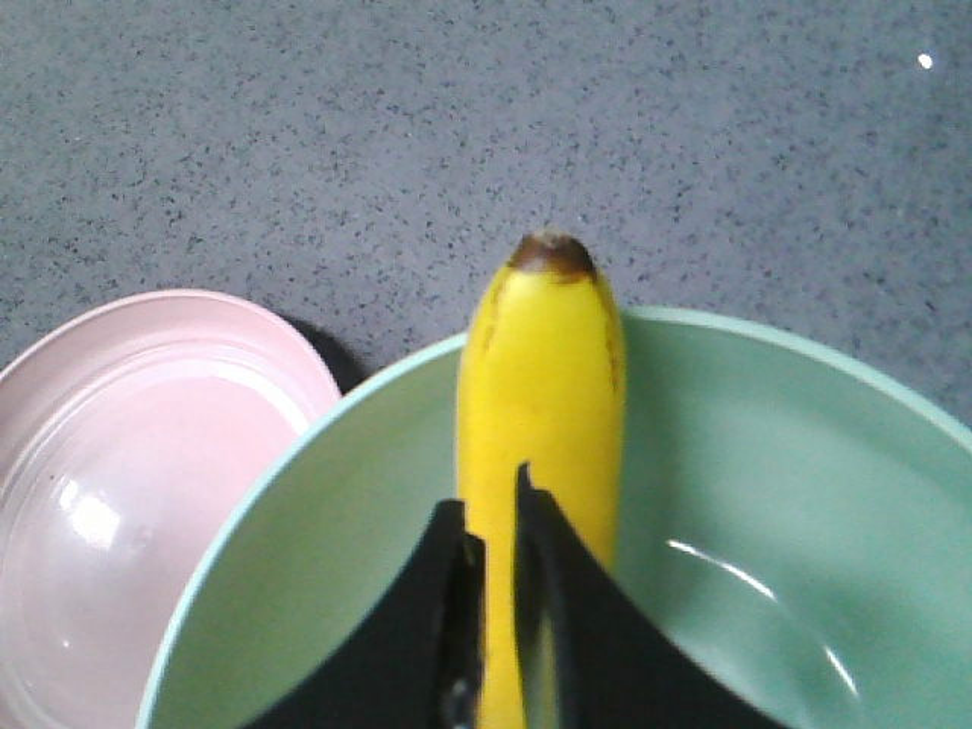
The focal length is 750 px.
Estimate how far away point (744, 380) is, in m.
0.177
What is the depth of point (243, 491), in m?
0.291
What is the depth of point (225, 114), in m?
0.387
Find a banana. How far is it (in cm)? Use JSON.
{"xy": [541, 368], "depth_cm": 15.0}
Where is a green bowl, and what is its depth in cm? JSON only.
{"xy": [795, 547], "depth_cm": 21.0}
